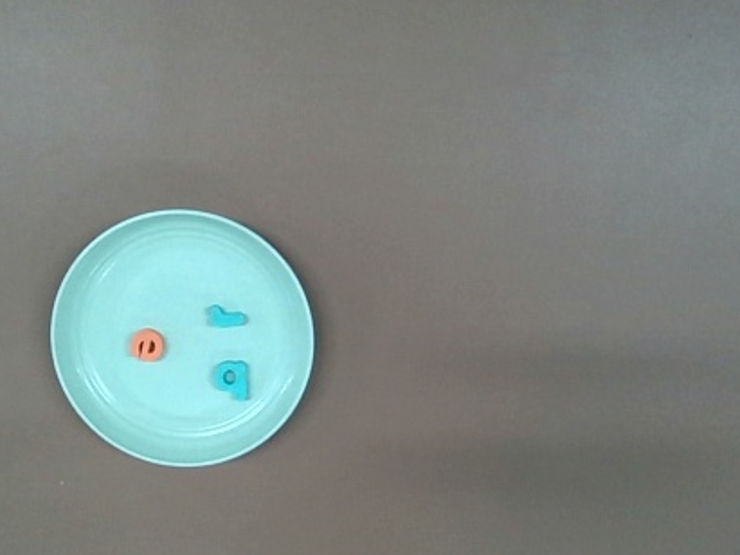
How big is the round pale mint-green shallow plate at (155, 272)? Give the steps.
Real size ≈ 19.8 cm
Edges: (51, 338), (312, 338)
Size in the image = 312 - 51 = 261 px
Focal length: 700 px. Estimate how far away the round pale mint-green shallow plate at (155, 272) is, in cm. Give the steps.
Distance = focal length × real size / size in the image = 700 × 19.8 / 261 = 53.1 cm
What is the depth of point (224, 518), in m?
0.588
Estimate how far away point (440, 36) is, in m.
0.496
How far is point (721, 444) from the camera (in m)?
0.567
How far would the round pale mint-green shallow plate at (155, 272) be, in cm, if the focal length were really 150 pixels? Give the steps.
Distance = focal length × real size / size in the image = 150 × 19.8 / 261 = 11.4 cm
